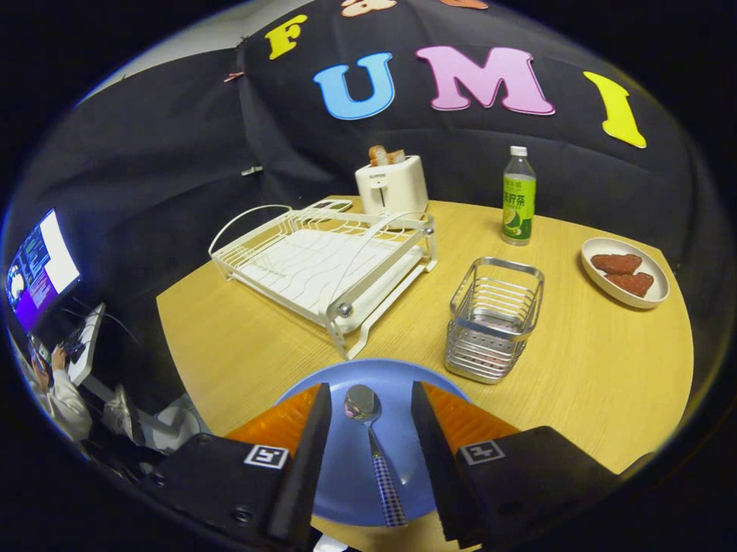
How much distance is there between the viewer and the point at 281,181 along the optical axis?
1.062m

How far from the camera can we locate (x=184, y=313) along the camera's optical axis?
45.8 centimetres

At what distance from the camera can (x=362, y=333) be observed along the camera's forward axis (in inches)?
12.47

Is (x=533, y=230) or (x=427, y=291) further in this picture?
(x=533, y=230)

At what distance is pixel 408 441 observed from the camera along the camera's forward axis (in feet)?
0.584

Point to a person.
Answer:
(59, 388)

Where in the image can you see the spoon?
[373, 452]

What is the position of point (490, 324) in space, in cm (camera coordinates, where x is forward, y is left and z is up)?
(27.4, -14.9, -6.7)

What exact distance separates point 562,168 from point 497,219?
28.4cm

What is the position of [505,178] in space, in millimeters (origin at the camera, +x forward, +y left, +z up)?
(374, -245, 206)

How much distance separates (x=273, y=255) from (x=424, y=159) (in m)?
0.545

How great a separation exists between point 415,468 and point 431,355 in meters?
0.156

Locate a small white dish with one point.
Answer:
(625,272)

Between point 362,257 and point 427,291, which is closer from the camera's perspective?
point 427,291

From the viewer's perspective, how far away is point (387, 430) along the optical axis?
7.57 inches

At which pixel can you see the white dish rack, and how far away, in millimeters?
[327, 264], 476 millimeters

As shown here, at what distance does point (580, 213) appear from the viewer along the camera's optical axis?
0.496 meters

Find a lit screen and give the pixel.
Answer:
(39,268)

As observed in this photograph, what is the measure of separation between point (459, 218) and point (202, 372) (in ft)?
2.140

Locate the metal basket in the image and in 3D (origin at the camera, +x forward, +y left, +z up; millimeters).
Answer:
(494, 318), at (281, -157, -59)

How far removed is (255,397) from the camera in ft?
0.849

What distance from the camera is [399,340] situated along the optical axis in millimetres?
311

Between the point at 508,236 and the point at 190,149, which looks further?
the point at 190,149
